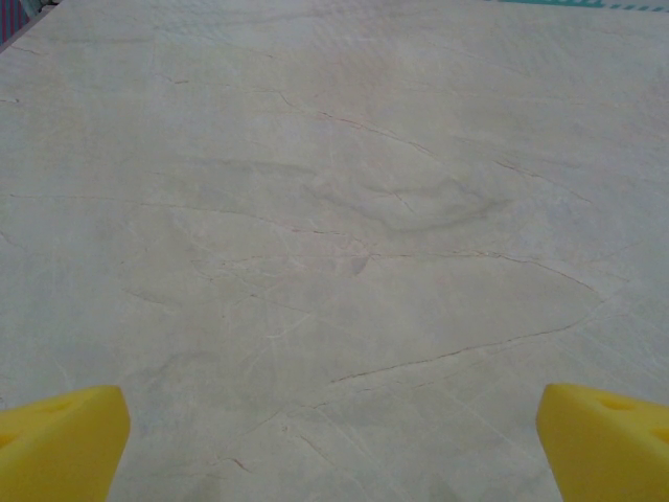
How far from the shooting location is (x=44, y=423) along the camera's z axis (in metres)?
0.07

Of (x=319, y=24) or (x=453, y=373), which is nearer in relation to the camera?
(x=453, y=373)

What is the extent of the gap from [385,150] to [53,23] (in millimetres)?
289

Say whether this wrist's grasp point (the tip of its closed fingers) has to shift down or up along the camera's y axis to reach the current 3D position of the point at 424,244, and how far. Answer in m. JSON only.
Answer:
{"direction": "up", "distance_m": 0.039}

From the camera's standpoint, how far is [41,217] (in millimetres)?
196

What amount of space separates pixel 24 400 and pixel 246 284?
0.09 metres

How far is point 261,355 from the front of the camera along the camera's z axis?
155mm

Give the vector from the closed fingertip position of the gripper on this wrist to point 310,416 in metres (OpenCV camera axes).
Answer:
(-0.007, 0.022, 0.049)

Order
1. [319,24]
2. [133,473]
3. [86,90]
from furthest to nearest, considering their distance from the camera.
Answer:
[319,24]
[86,90]
[133,473]

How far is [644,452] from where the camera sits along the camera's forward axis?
0.06 m

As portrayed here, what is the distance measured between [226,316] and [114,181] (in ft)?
0.34

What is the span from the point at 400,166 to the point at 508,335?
10.3 cm

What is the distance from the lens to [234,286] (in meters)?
0.17

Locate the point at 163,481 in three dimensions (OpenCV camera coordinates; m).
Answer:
(-0.052, 0.073, 0.129)

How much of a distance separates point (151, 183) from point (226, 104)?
3.02 inches

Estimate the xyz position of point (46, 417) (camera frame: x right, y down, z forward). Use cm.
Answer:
(-5.1, 3.0, 7.4)

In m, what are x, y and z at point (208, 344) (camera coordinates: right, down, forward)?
(-0.046, 0.035, 0.157)

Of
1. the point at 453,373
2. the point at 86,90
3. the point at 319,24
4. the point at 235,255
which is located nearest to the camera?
the point at 453,373

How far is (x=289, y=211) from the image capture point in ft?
0.65

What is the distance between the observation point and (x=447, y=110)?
0.25 metres

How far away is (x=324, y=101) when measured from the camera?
25.6 cm

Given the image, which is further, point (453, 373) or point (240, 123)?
point (240, 123)

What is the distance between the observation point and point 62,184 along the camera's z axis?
0.686 feet

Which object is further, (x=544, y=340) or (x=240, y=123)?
(x=240, y=123)

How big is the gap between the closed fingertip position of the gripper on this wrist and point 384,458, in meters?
0.06

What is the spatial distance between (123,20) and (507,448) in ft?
1.26

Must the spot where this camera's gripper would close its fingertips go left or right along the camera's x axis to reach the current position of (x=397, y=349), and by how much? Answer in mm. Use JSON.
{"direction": "right", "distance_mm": 26}
